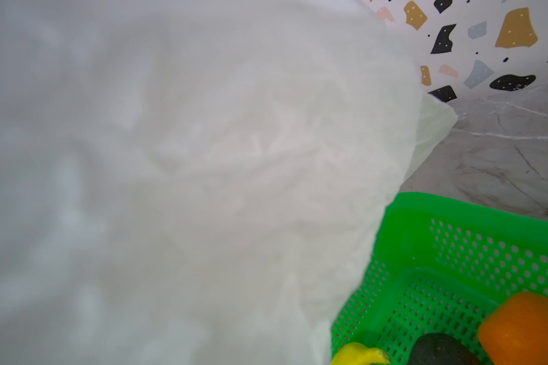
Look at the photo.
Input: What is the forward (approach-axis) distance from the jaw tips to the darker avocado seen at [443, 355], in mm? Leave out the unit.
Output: 35
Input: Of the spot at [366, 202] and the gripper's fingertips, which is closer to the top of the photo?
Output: the spot at [366, 202]
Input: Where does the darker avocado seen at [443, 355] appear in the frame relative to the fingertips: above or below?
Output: below
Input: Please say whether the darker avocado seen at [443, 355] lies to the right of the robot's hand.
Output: yes
